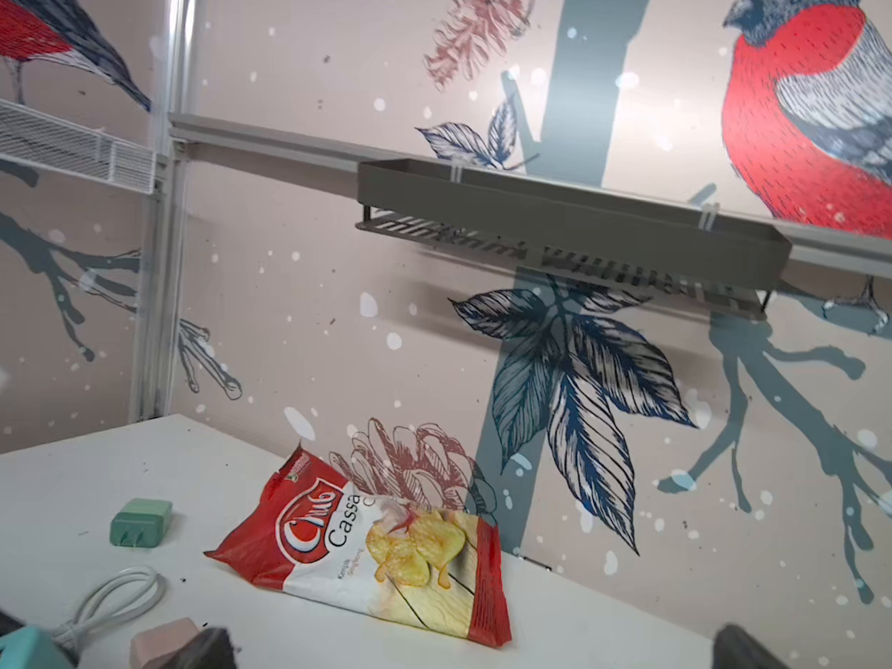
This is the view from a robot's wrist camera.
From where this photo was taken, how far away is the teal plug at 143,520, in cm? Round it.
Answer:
about 47 centimeters
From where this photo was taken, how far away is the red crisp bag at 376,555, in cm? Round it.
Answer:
about 47 centimeters
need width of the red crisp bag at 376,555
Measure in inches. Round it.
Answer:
about 5 inches
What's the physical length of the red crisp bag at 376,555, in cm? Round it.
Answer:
about 27 centimeters
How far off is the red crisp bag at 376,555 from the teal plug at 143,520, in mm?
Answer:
about 230 millimeters
